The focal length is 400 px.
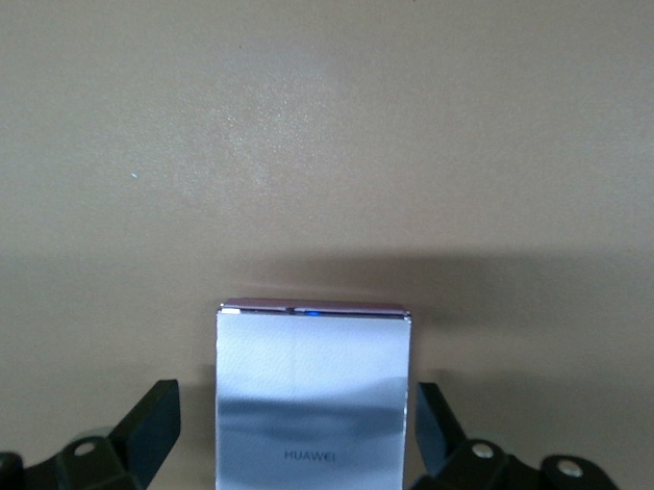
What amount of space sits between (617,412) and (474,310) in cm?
7.2

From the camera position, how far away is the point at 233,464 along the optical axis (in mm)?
155

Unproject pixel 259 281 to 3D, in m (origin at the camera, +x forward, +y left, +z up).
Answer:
(0.167, 0.028, -0.015)

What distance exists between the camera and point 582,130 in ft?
0.510

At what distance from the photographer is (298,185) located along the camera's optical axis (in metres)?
0.164

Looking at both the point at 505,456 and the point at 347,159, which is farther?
the point at 347,159

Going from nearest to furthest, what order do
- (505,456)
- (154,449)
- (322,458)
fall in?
1. (505,456)
2. (154,449)
3. (322,458)

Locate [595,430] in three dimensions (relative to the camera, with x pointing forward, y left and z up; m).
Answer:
(0.163, -0.110, -0.076)

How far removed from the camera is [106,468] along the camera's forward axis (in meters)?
0.098

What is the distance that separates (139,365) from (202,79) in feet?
0.405

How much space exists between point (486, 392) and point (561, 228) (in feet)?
0.241

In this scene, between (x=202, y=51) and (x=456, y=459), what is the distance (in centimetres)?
16.8

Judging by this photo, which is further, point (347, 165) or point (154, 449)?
point (347, 165)

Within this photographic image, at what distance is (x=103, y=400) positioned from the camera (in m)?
0.175

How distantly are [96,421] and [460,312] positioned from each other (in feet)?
0.539

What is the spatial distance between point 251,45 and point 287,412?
0.476 ft

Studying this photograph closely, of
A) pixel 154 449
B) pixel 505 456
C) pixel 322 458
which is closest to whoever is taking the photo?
pixel 505 456

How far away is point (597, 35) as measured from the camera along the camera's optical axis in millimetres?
153

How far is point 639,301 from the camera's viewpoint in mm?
159

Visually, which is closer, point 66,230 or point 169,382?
point 169,382

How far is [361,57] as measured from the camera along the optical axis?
0.159 m

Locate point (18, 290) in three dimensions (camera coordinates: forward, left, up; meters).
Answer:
(0.174, 0.134, -0.020)

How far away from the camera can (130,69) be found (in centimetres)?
16.4
